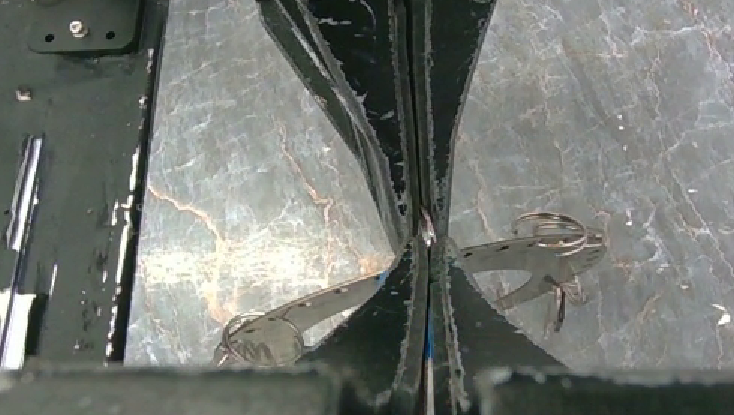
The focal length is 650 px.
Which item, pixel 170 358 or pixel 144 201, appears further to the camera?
pixel 144 201

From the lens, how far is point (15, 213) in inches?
16.00

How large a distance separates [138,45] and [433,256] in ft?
1.20

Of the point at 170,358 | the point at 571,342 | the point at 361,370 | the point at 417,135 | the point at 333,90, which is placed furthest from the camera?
the point at 170,358

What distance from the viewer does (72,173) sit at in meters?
0.41

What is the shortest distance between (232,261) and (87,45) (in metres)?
0.18

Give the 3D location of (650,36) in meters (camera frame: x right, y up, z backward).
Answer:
(0.184, 0.111, -0.397)

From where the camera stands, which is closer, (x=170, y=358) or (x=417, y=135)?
(x=417, y=135)

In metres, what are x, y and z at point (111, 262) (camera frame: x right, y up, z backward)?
(-0.146, -0.031, -0.393)

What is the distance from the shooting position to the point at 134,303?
0.38 m

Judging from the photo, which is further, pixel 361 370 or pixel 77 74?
pixel 77 74

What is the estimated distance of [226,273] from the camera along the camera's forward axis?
382mm

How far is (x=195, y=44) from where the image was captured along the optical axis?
43.6 cm

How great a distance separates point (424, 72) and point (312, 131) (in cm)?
27.9

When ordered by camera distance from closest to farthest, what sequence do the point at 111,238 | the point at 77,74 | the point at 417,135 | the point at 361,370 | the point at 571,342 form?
the point at 361,370, the point at 417,135, the point at 571,342, the point at 111,238, the point at 77,74

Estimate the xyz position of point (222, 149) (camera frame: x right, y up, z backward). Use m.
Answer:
(-0.087, 0.036, -0.408)

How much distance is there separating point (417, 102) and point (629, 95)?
29.7cm

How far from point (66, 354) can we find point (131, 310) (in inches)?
1.56

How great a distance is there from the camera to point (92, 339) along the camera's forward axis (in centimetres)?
37.9

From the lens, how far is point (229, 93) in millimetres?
420

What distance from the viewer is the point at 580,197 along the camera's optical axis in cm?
37.0

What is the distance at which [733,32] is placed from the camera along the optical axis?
0.39 m

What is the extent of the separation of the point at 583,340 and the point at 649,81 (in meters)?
0.17
